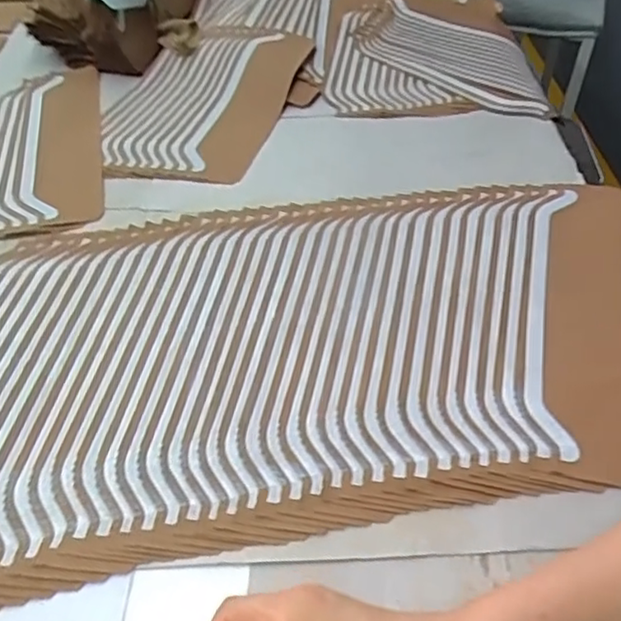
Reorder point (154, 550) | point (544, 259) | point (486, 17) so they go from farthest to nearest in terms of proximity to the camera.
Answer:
point (486, 17) > point (544, 259) > point (154, 550)

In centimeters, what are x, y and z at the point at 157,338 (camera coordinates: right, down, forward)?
(-14.7, 2.6, 59.4)

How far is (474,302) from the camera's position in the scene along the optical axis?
647mm

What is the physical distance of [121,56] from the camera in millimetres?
1007

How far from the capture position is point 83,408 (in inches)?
21.11

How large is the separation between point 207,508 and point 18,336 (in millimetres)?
276

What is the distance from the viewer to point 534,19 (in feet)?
6.223

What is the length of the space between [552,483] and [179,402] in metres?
0.315

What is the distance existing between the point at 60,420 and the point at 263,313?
213mm

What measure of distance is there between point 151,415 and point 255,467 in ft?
0.344

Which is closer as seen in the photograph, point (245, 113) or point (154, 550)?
point (154, 550)

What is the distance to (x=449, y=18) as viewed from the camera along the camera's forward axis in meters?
1.257

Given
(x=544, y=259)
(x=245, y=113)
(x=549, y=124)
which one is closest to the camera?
(x=544, y=259)

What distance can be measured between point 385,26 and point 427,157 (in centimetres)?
28.8

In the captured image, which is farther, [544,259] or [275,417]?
[544,259]

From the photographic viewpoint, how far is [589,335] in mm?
647

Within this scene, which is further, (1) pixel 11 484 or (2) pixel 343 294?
(2) pixel 343 294

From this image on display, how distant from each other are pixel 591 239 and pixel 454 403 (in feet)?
1.151

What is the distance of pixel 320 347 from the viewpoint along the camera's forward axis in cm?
58.9

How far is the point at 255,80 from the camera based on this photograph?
3.602 ft

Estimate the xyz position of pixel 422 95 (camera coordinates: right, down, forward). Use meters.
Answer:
(0.178, -0.340, 0.979)

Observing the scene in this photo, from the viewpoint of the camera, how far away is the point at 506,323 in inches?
24.73

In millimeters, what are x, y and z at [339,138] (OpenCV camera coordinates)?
(48, -280, 1010)
